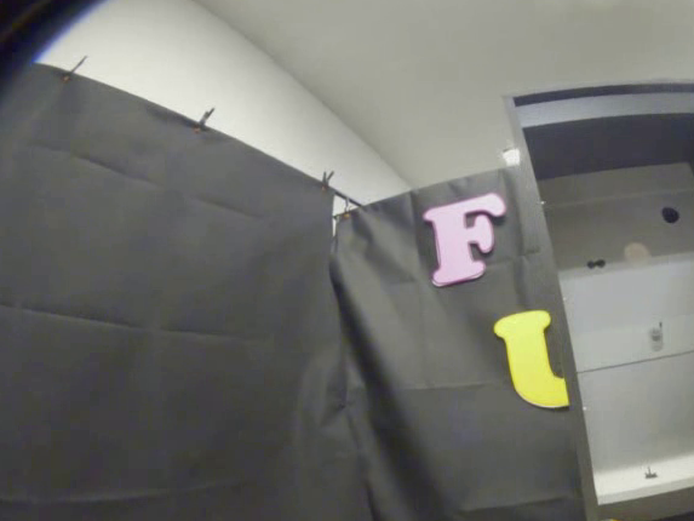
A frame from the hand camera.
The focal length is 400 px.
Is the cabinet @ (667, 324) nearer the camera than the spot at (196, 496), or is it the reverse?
cabinet @ (667, 324)
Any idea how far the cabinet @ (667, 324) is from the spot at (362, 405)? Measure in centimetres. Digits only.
90.3
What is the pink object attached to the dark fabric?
It is a decorative letter F.
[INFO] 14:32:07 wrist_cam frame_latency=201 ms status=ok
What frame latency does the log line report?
201 ms
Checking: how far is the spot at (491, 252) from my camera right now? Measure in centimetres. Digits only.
119.4
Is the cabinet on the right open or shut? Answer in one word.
Open
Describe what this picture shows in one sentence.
A tilted view of dark fabric hung up with clips, with a pink letter and a yellow letter on it, beside an open grey cabinet.
